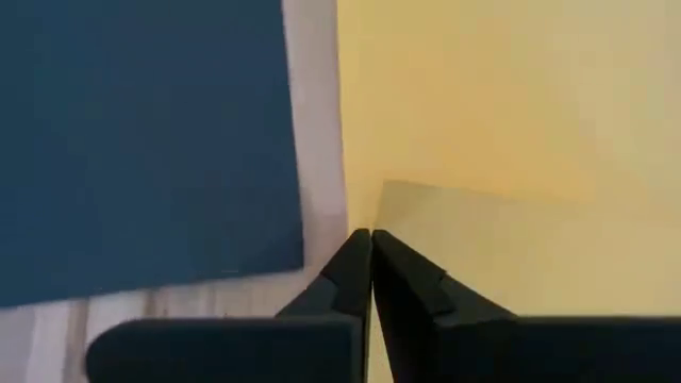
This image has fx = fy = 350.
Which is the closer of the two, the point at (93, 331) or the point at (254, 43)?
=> point at (93, 331)
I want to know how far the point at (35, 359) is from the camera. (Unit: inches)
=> 6.5
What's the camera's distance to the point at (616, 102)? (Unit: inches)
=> 8.4
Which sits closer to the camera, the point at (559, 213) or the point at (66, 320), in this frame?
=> point at (66, 320)
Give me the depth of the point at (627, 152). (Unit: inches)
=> 8.2
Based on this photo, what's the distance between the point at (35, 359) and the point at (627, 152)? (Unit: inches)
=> 13.4
